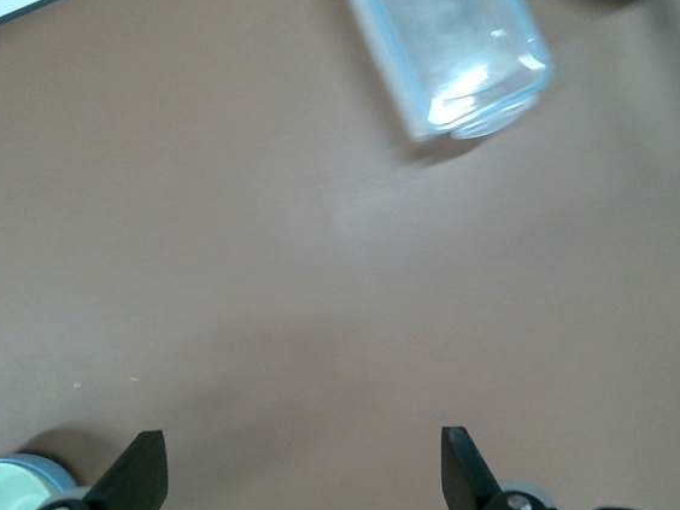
What's the distance to pixel (x=185, y=145) from the camera position? Reply in plain English.
From the viewpoint of this photo, pixel (x=185, y=145) is 480 mm away.
I need to know if pixel (x=387, y=158) is closer than 300 mm to the camera. (yes/no)
no
Estimate the camera's range to pixel (x=399, y=447). Reply in plain English.
The picture puts pixel (x=399, y=447) at a depth of 483 mm.
how far is it pixel (x=185, y=145) to pixel (x=88, y=16)
Reply in plain English.
The straight-line distance between pixel (x=185, y=145) and pixel (x=88, y=16) is 169 mm.
From the camera, how far is pixel (x=214, y=173)? Reply in plain English.
The distance between the lens and pixel (x=214, y=173) is 480 mm.
